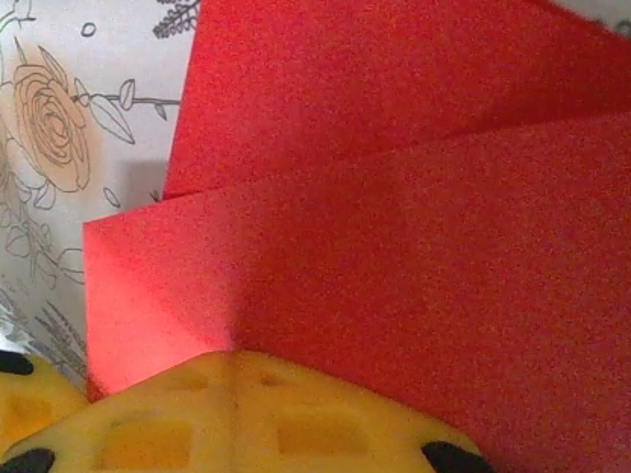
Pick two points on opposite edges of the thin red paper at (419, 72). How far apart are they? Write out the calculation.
Real size ~ 4.4 cm
Edges: (198, 29), (617, 112)
Apparent size = sqrt((617 - 198)**2 + (112 - 29)**2) = 427 px
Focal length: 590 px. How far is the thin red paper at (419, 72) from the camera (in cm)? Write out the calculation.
Depth = focal length * real size / apparent size = 590 * 4.4 / 427 = 6.1 cm
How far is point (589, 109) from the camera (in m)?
0.049
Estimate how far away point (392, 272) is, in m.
0.066
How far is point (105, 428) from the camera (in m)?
0.067
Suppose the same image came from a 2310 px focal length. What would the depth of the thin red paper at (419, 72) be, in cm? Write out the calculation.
Depth = focal length * real size / apparent size = 2310 * 4.4 / 427 = 23.8 cm
